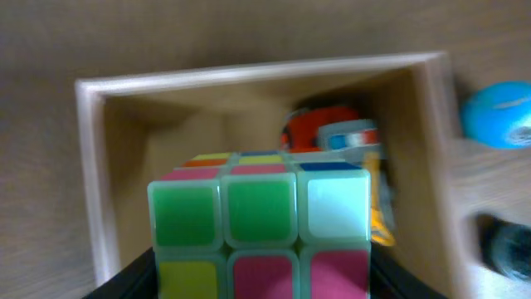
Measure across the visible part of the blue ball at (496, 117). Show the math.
Actual span ≈ 5.7 cm
Edges: (496, 84), (496, 147)
Span in pixels = 147 − 84 = 63 px
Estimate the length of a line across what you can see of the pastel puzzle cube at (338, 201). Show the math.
Actual span ≈ 1.8 cm
Edges: (297, 203), (369, 201)
Span in pixels = √((369 − 297)² + (203 − 201)²) = 72 px
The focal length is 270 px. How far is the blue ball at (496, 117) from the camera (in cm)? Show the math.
Depth = focal length × actual span ÷ span in pixels = 270 × 5.7 ÷ 63 = 24.4 cm
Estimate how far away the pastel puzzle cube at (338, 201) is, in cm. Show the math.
Depth = focal length × actual span ÷ span in pixels = 270 × 1.8 ÷ 72 = 6.8 cm
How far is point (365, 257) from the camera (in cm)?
7.1
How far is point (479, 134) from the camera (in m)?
0.245
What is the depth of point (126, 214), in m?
0.164
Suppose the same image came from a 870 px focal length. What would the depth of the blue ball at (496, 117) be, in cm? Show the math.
Depth = focal length × actual span ÷ span in pixels = 870 × 5.7 ÷ 63 = 78.7 cm
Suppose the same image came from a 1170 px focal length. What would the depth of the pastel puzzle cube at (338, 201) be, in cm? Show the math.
Depth = focal length × actual span ÷ span in pixels = 1170 × 1.8 ÷ 72 = 29.2 cm
